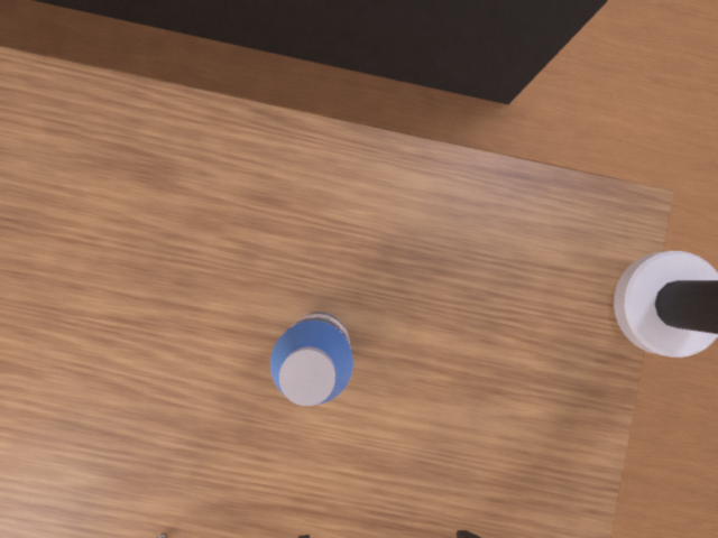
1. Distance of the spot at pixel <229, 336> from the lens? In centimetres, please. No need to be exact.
approximately 44cm
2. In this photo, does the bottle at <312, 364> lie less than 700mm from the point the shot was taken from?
yep
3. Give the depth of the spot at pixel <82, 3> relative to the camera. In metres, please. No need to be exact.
approximately 1.07m
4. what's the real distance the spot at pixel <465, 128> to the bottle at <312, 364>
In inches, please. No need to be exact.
approximately 38in
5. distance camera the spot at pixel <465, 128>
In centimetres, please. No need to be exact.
approximately 114cm
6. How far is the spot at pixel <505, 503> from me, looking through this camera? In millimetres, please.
approximately 449mm
